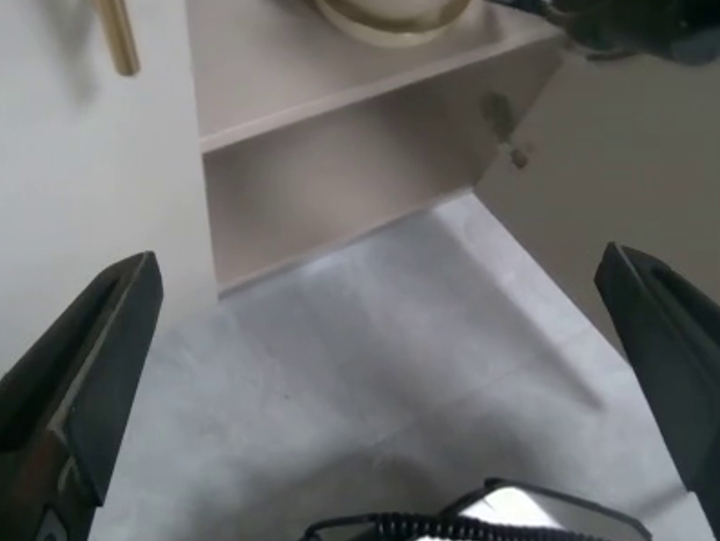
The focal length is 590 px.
How much depth separates the spot at (29,231) from the spot at (512,202)? Answer in mm. -> 344
is the camera less than 1000 mm away from the spot at (592,496)
Return a boolean. -> True
what is distance of the spot at (508,418) to the camera
Answer in mm. -> 793
closest to cam between the spot at (445,380) and the spot at (145,507)? -> spot at (145,507)
I'd like the distance from the camera to the spot at (247,427). Answer in mm. -> 718
Find the real distance, not the image one, between the spot at (445,380) and the spot at (592,496). Answer in mm. -> 242
